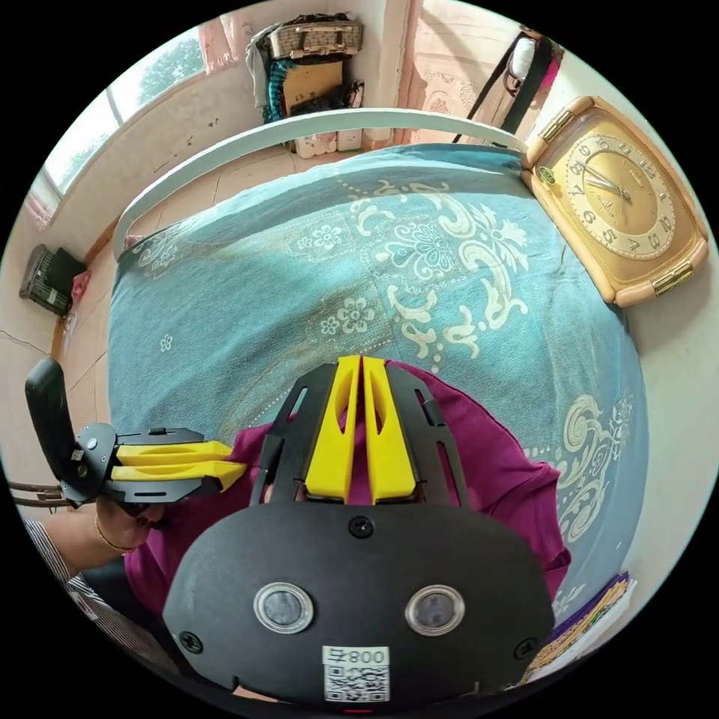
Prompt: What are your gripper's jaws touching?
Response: Purple cloth

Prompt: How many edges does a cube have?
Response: A cube has twelve edges.

Prompt: How far from the camera would you say the spot at x=198, y=357 is?
Response: 181 mm

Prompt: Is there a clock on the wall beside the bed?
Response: Yes, there is a gold-coloured clock on the wall.

Prompt: depth from camera for the spot at x=486, y=395
Response: 183 mm

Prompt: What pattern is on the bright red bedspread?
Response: It's blue, with white floral and scroll designs

Prompt: Please tell me the depth of the spot at x=457, y=300 as seen from the camera.
Response: 201 mm

Prompt: Between the spot at x=324, y=538 and the shirt at x=494, y=466, what's closest to the camera?
Response: The spot at x=324, y=538

